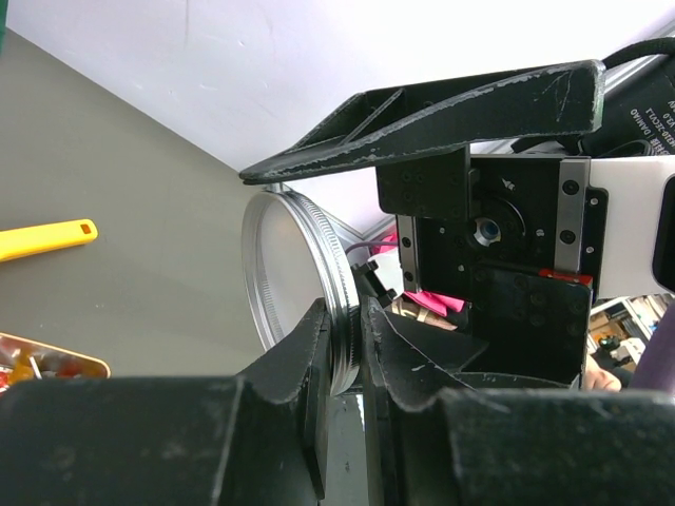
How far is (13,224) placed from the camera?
37.6 cm

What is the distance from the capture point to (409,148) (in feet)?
0.473

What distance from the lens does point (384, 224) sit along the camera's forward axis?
0.951m

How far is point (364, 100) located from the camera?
19.0 cm

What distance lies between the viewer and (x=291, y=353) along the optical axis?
0.304 ft

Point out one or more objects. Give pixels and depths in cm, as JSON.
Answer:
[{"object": "round silver lid", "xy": [283, 276], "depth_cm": 18.0}]

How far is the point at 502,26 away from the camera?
0.652 m

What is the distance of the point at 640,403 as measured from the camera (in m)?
0.033

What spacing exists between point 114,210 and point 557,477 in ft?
1.739

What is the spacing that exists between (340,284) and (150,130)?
1.919ft

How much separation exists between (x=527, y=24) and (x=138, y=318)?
27.96 inches

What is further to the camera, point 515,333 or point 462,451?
point 515,333

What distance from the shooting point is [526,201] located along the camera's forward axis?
0.576 feet

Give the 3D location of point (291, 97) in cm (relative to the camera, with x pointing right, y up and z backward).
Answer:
(-8.5, 25.9, -68.2)

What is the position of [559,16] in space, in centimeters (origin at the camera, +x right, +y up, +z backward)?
(34.8, 38.1, -65.4)

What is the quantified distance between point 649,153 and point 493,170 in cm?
7.4

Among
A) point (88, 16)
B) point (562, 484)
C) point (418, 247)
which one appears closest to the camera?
point (562, 484)

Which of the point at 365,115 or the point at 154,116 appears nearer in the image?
the point at 365,115
